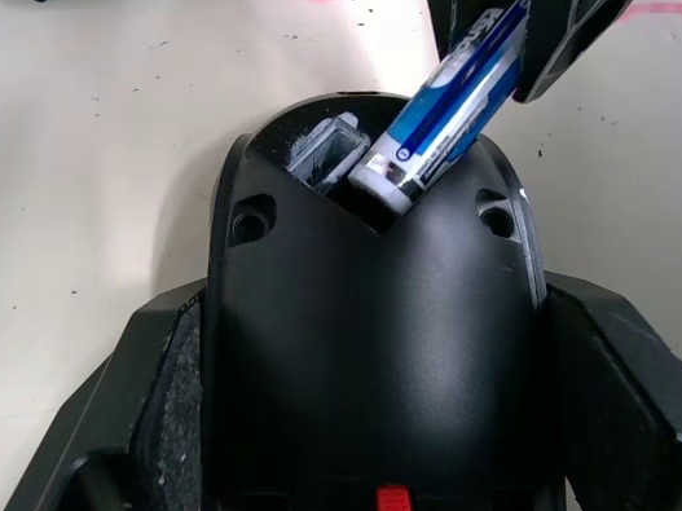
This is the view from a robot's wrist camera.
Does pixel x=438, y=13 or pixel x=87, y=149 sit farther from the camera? pixel x=87, y=149
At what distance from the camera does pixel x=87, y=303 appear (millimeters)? 104
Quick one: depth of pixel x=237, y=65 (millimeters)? 125
